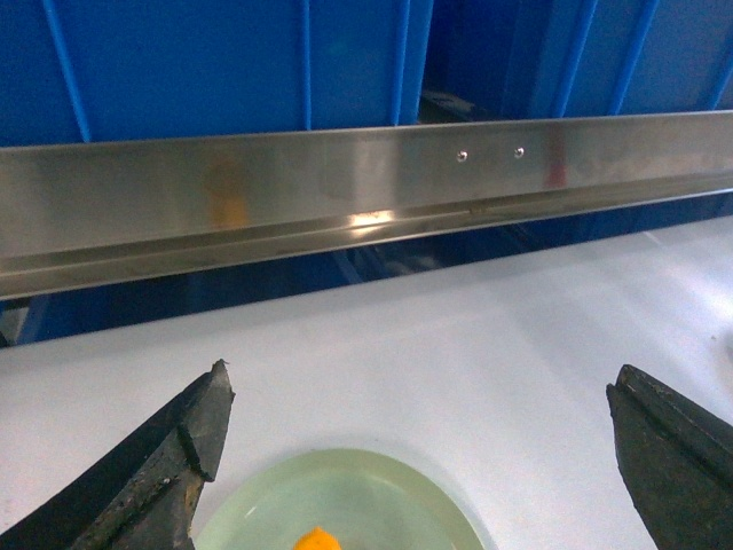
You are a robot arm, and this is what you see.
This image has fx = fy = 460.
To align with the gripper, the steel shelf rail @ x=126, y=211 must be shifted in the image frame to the right.
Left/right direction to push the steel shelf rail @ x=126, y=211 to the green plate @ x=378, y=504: right.
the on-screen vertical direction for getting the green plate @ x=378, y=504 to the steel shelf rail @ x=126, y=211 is up
